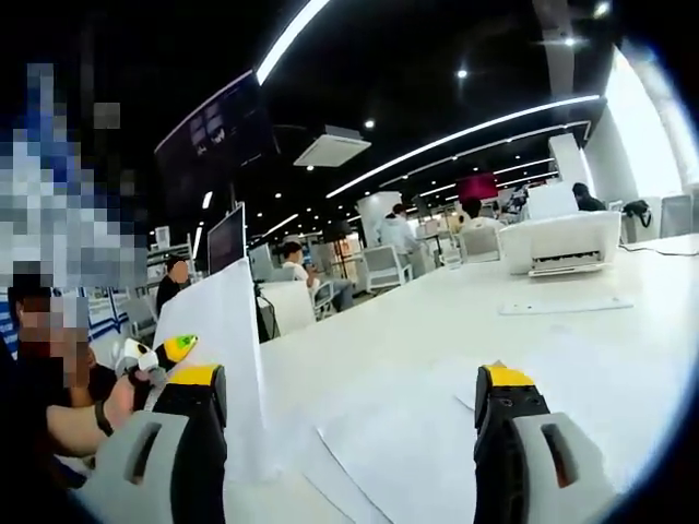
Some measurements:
Query: Need depth of point <215, 94> from the camera. I need it in metres. Tell me briefly.
Result: Relative to the camera, point <215, 94> sits at a depth of 0.53 meters.
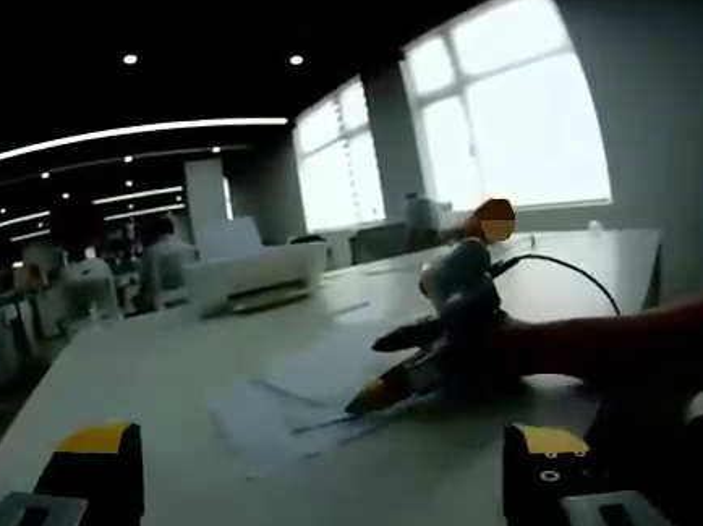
Query: Need depth of point <493, 70> from the camera. I need it in metres. Tell me briefly.
Result: Relative to the camera, point <493, 70> sits at a depth of 2.29 meters.
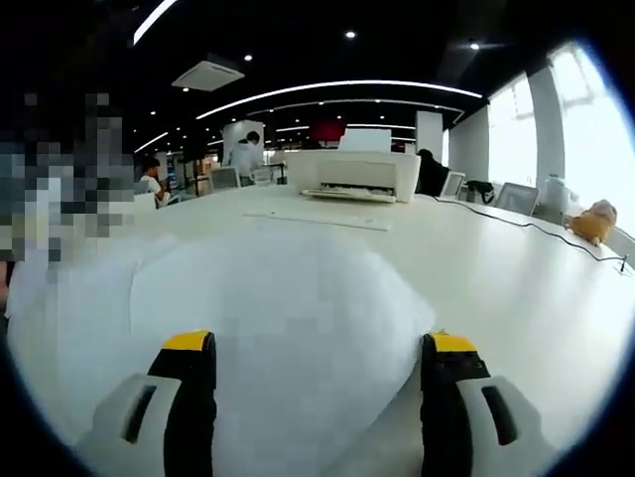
Query: Need depth of point <259, 329> from the camera. I need it in metres. Tell me briefly.
Result: Relative to the camera, point <259, 329> sits at a depth of 0.12 meters.
